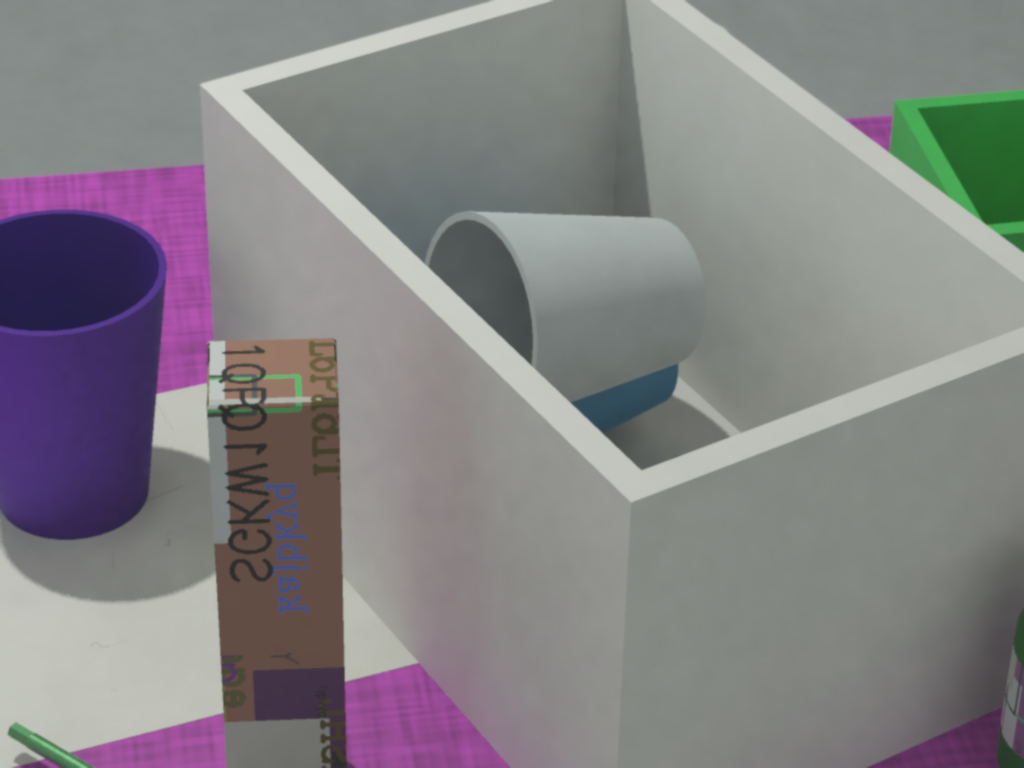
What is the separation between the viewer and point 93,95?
2.97 metres

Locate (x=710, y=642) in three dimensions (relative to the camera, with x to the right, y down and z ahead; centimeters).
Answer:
(6.7, 8.7, 98.5)

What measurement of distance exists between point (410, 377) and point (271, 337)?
0.390 ft

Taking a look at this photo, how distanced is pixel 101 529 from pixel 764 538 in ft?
1.05

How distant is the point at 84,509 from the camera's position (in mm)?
1162

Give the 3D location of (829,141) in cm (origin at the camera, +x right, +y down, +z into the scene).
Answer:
(12.0, -9.2, 110.8)

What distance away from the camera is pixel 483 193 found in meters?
1.22

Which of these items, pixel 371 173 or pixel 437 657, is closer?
pixel 437 657

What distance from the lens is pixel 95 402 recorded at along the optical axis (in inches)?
44.33

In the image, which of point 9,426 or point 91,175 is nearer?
point 9,426

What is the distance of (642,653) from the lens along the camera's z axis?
96.9cm

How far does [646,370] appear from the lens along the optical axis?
3.681 feet

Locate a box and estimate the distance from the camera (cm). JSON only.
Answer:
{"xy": [278, 550], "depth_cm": 96.6}

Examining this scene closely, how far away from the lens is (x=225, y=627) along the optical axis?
984 millimetres

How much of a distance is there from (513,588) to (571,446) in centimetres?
9.0

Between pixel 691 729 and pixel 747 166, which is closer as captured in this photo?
pixel 691 729

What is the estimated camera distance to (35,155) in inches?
113.28

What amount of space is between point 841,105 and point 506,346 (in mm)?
2035
